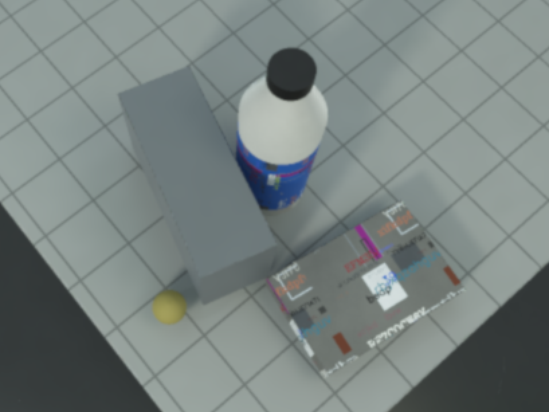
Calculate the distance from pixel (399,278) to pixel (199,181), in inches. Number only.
7.1
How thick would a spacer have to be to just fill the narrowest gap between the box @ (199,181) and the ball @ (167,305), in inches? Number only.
0.5
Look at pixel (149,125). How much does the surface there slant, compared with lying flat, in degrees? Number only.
0
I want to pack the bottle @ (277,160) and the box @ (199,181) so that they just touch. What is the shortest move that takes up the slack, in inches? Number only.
0.3
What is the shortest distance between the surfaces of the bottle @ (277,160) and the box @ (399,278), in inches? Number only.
1.8
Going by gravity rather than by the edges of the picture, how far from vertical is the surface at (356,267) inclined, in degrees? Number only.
90
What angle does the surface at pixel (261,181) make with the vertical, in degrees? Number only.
0
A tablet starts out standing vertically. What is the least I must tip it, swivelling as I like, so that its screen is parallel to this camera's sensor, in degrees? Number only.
70
